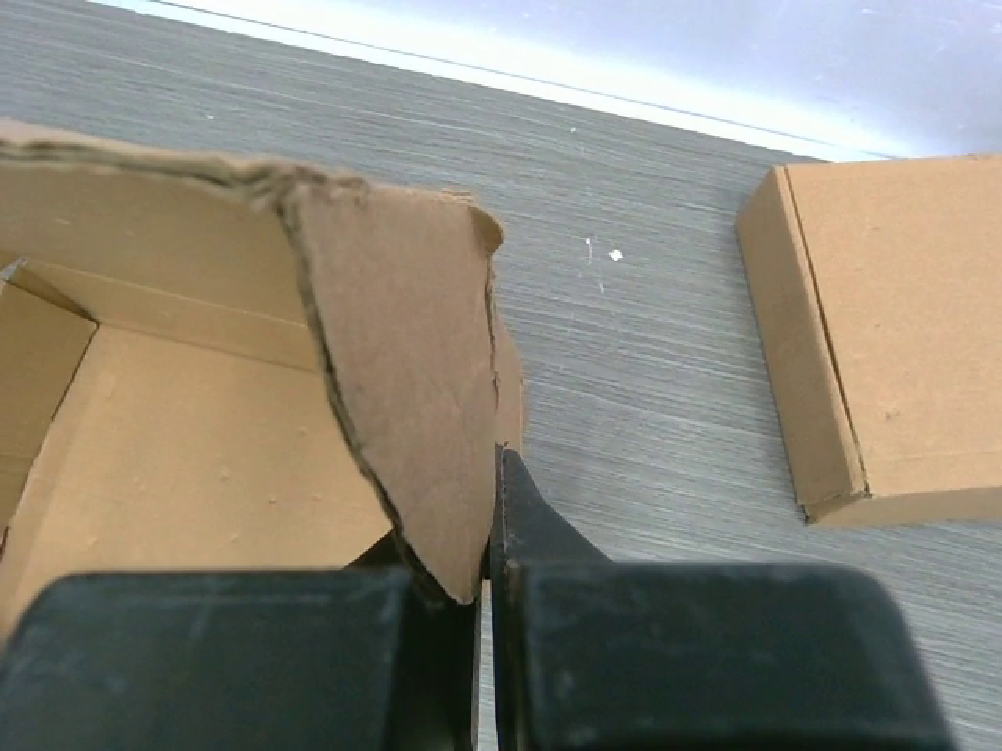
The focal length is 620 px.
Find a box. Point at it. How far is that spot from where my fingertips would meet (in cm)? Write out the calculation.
Where the fingertips would meet: at (483, 456), depth ≈ 14.9 cm
Box: at (874, 257), depth ≈ 31.9 cm
Forward = object depth - fingertip depth = 31.9 - 14.9 = 17.0 cm
Right of the fingertips ≈ 20.2 cm
Down from the fingertips ≈ -8.3 cm
Total distance = √(forward² + right² + down²) = √(17.0² + 20.2² + (-8.3)²) = 27.7 cm
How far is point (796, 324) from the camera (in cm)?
32.5
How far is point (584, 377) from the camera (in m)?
0.362
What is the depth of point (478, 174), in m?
0.400
